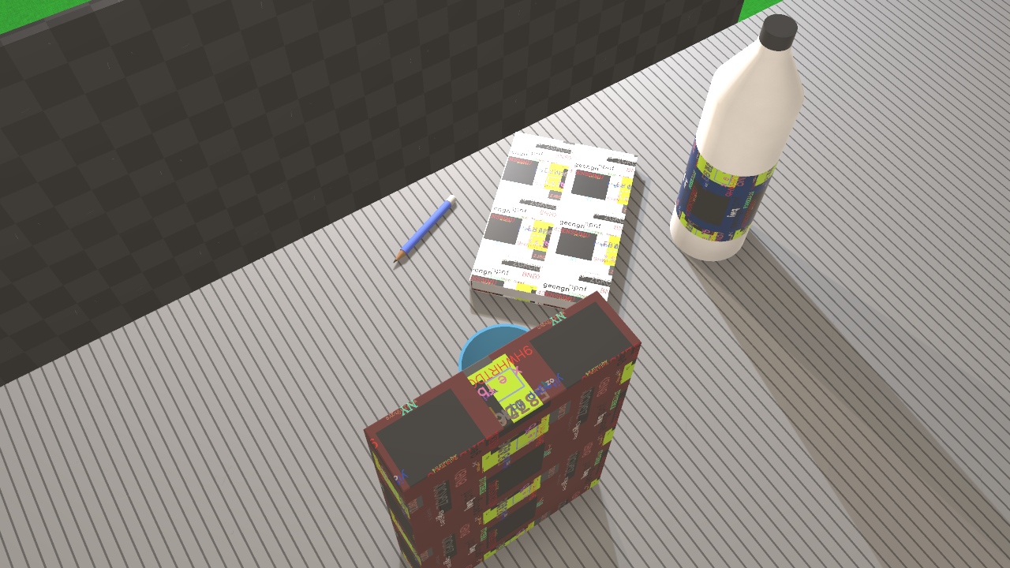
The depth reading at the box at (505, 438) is 61cm.
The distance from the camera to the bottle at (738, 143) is 86cm.
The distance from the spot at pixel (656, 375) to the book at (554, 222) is 21cm.
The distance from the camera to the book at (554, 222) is 102cm.
